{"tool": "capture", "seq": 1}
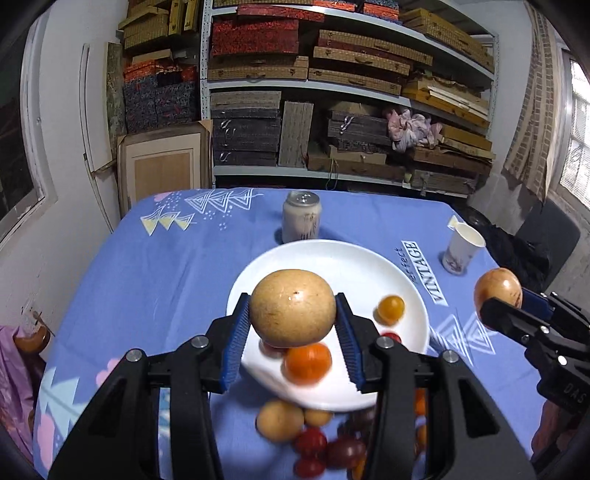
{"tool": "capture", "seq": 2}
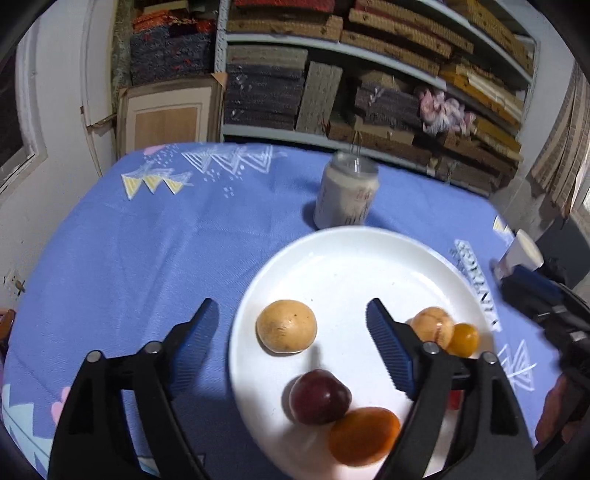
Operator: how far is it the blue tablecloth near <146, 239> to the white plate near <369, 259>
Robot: about 253 mm
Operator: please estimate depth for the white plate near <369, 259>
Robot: about 232 mm
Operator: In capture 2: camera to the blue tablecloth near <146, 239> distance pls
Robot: about 226 mm
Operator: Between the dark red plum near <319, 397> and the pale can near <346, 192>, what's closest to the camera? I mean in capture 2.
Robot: the dark red plum
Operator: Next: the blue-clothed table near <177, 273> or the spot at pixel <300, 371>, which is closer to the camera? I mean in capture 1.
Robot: the spot at pixel <300, 371>
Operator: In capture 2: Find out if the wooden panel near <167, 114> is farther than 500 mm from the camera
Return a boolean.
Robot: true
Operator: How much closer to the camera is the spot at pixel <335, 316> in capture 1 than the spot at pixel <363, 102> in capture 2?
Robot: 824 mm
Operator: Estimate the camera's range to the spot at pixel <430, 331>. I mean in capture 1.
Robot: about 251 mm
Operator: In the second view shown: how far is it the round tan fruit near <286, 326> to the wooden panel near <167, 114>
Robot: about 1187 mm
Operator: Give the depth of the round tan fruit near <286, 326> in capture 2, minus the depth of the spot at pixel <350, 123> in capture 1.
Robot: -970 mm
